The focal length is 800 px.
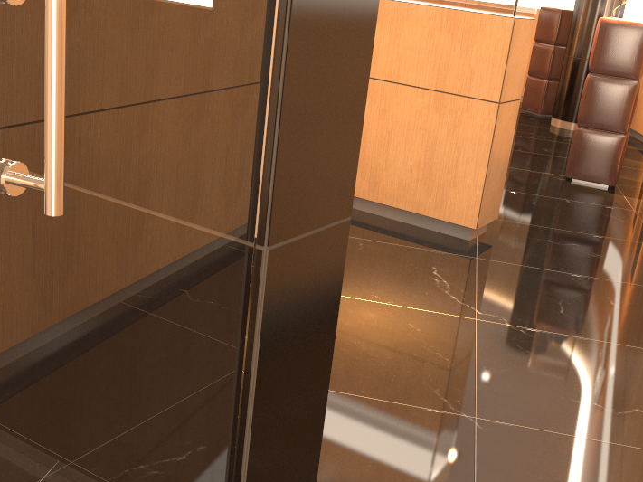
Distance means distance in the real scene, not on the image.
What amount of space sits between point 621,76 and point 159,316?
21.3ft

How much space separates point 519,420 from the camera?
10.2 ft

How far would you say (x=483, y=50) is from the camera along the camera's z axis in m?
4.93

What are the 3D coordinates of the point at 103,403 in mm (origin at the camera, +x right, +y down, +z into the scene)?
(-379, 283, 1412)

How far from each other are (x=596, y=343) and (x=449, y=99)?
1933mm

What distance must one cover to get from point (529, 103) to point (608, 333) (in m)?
8.11

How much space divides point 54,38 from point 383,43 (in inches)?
176

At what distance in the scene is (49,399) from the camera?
4.14 ft

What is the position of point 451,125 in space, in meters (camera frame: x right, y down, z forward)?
(0.84, -0.75, 5.14)

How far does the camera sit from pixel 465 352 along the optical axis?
3.66m

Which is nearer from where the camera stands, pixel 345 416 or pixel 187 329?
pixel 187 329

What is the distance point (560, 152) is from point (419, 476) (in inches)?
270

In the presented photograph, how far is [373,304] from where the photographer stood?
408 cm

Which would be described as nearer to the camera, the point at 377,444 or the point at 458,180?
the point at 377,444

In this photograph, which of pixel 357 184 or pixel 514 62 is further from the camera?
pixel 357 184

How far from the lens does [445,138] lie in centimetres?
518

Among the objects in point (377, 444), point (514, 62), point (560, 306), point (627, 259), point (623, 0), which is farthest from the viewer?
point (623, 0)

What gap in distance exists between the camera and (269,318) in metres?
1.97

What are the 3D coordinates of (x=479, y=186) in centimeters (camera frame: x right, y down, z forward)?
(102, -35, 513)

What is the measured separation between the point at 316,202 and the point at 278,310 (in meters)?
0.29

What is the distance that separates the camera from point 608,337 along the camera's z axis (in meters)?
4.00

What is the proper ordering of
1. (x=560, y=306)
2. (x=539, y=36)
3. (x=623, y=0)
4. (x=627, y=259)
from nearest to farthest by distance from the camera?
(x=560, y=306)
(x=627, y=259)
(x=623, y=0)
(x=539, y=36)

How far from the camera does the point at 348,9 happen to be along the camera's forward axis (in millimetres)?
1913
